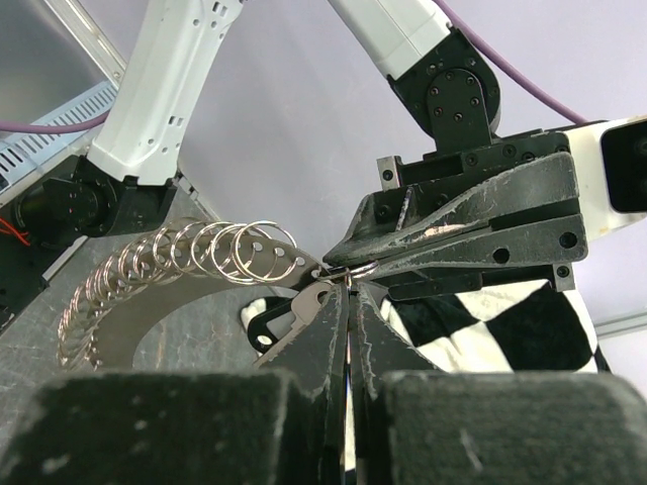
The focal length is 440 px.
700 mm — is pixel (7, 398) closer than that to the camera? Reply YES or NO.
YES
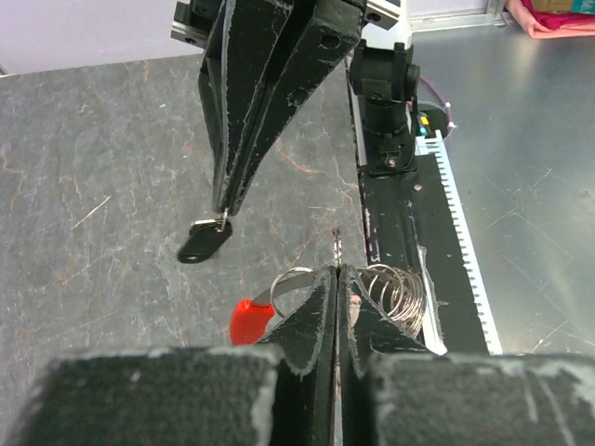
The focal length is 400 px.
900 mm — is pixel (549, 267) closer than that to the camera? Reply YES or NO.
YES
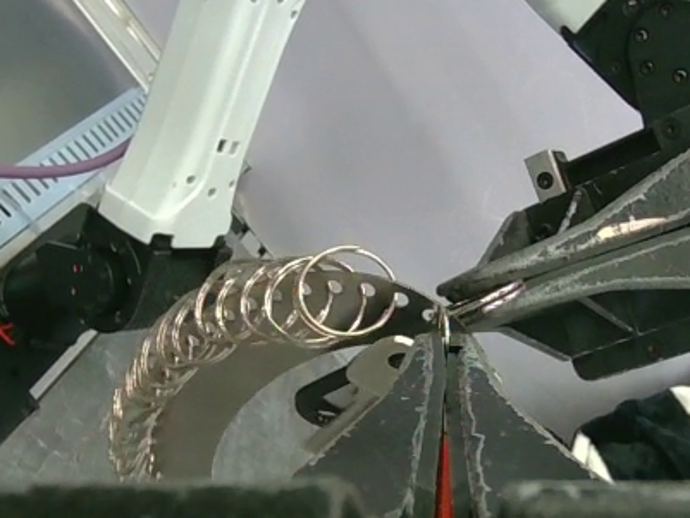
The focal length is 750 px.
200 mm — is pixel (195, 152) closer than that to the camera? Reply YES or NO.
NO
